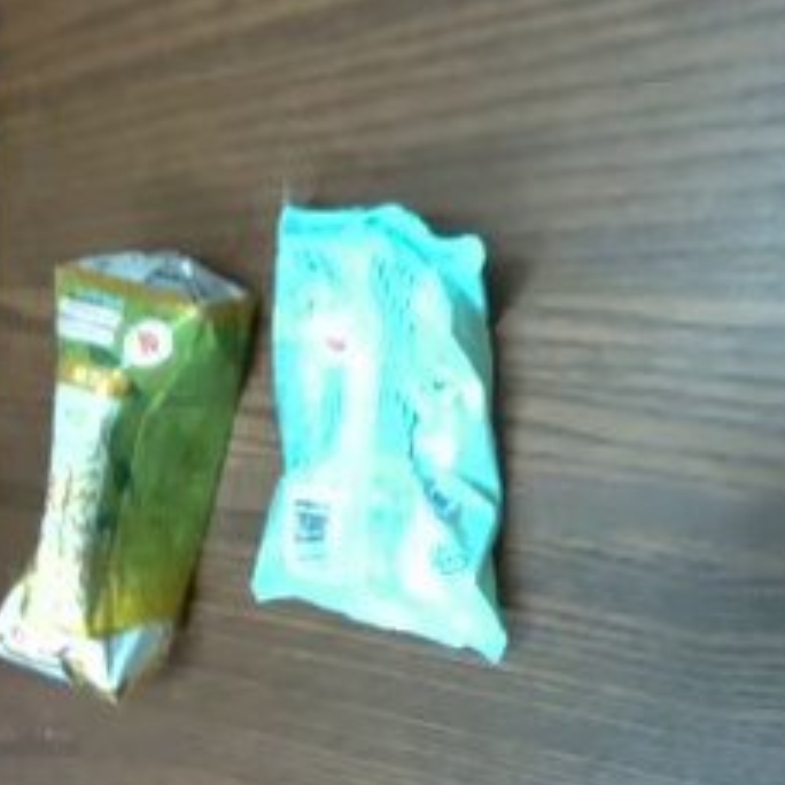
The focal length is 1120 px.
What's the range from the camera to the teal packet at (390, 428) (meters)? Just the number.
0.324

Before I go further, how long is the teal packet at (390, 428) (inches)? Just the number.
5.0

